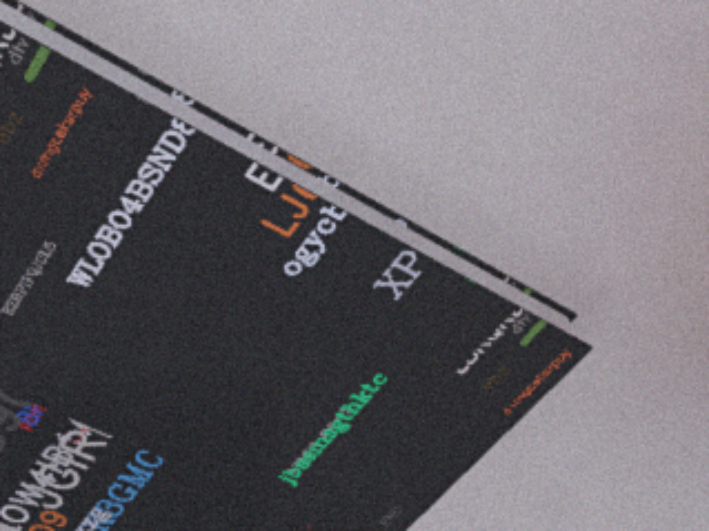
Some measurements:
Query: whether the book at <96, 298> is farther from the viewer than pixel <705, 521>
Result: Nope.
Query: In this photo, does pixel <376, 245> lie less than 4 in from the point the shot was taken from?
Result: Nope.
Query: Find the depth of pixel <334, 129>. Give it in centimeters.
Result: 23.5 cm.
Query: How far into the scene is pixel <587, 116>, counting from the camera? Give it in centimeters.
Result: 24.1 cm.
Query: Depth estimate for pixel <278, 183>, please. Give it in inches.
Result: 8.8 in.
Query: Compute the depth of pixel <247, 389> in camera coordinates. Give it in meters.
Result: 0.253 m.
